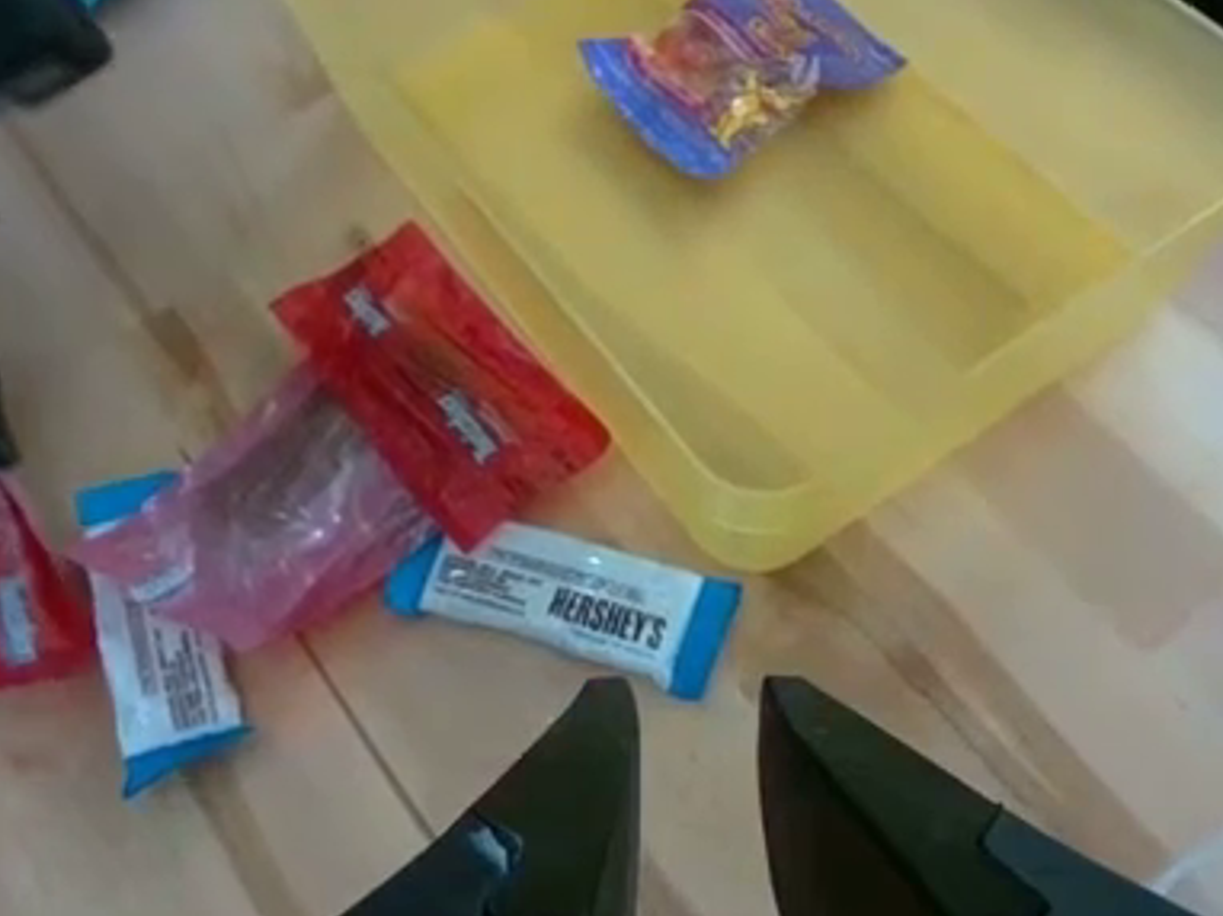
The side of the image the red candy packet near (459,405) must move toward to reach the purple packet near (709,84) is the right.
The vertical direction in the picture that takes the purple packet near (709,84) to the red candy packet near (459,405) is down.
